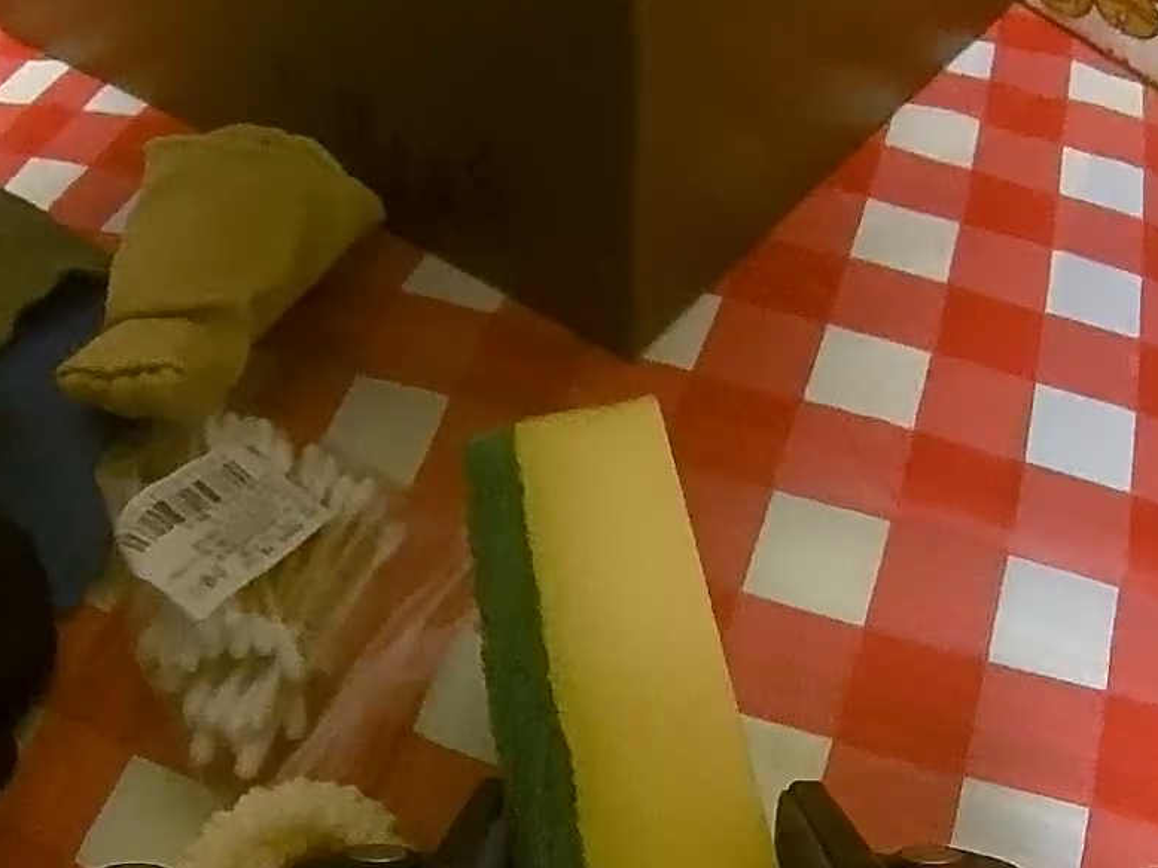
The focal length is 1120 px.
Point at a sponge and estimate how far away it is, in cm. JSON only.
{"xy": [648, 858], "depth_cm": 12.4}
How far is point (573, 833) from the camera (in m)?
0.126
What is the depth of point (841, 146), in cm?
31.3
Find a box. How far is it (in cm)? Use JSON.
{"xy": [581, 104], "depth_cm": 21.7}
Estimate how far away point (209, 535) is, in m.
0.217
